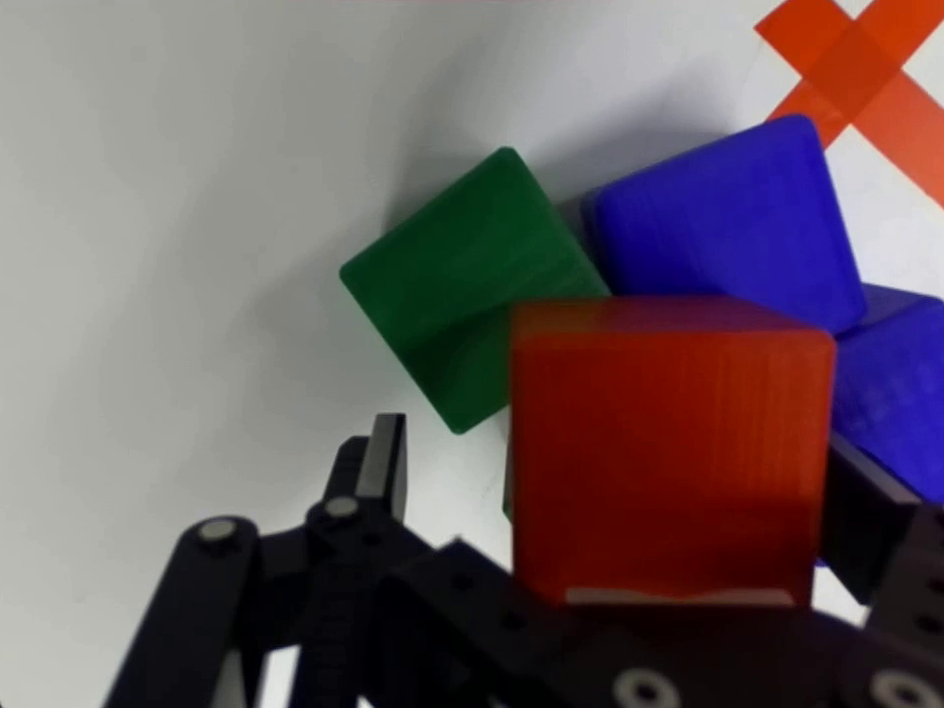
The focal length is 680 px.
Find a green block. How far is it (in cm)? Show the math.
Location: (466, 277)
Edges: (395, 356), (568, 229)
Size in the image = √((568 − 395)² + (356 − 229)²) = 215 px
Physical size ≈ 4.9 cm
Distance = focal length × physical size ÷ size in the image = 680 × 4.9 ÷ 215 = 15.5 cm
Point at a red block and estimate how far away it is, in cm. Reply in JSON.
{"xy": [675, 448], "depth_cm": 11.0}
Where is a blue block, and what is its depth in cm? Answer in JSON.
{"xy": [725, 222], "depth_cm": 14.8}
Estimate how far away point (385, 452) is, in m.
0.139
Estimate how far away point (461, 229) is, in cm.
15.3
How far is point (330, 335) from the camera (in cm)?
21.4
